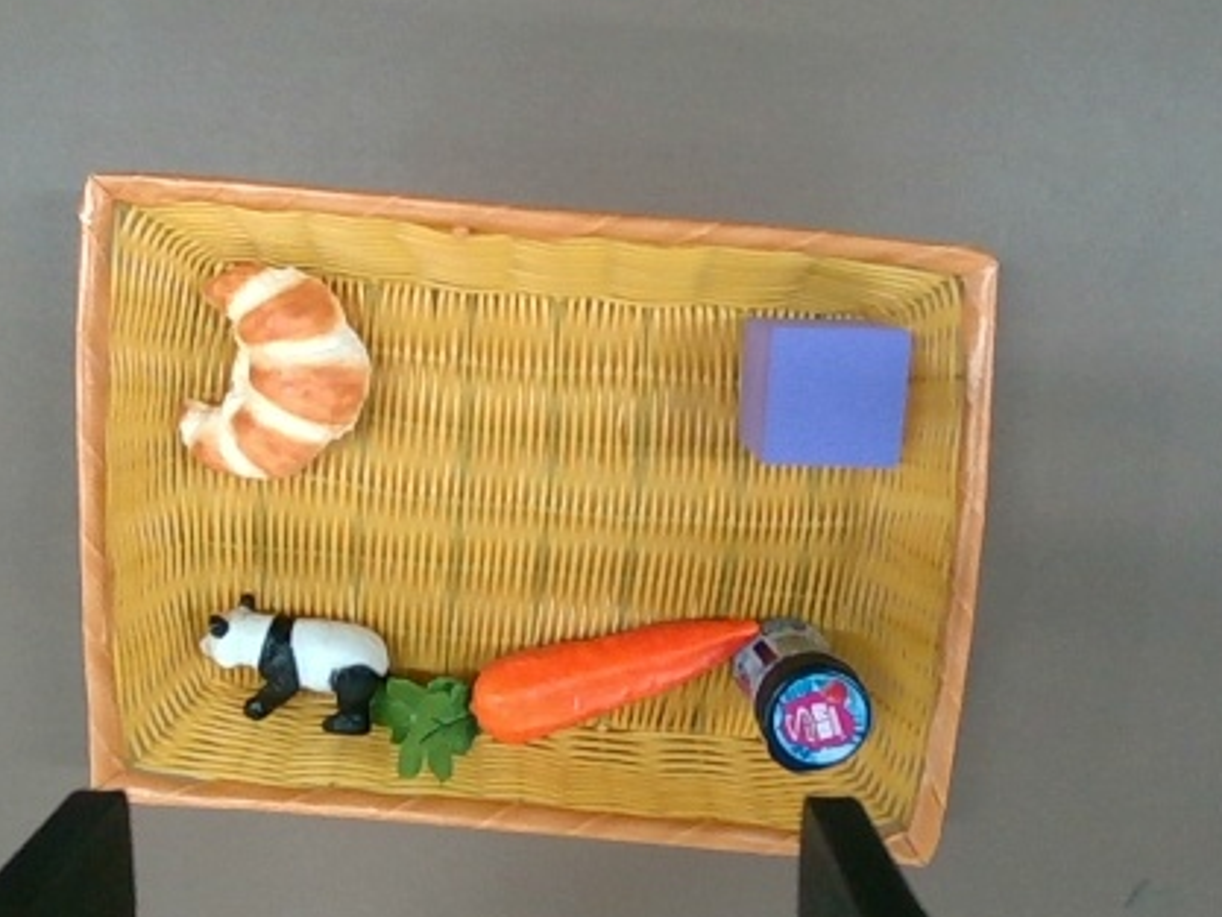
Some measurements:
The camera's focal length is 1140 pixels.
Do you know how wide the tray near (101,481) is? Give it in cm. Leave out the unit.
28
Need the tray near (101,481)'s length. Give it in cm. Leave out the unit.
40
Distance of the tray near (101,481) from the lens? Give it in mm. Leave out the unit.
502
